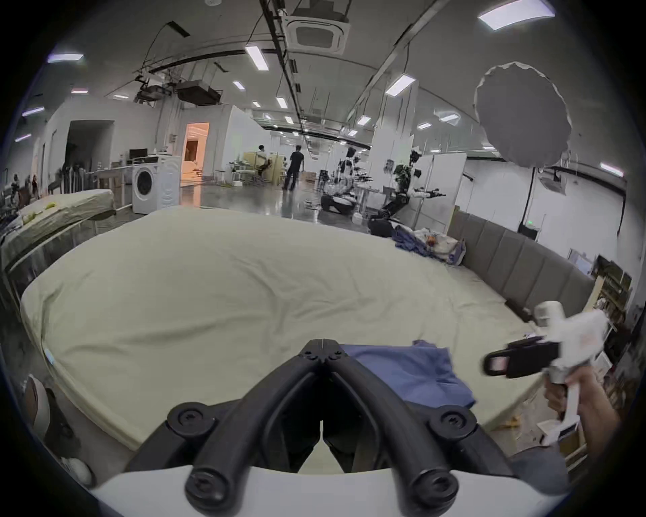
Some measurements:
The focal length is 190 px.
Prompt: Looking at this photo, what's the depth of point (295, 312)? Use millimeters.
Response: 352 mm from the camera.

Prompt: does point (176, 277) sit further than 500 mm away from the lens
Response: No.

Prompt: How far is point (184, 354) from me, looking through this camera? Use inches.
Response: 8.1 in from the camera.

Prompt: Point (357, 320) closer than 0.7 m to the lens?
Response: Yes.

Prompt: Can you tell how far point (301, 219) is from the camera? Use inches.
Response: It's about 99.8 in away.

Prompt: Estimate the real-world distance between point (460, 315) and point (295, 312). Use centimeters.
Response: The distance is about 49.0 cm.

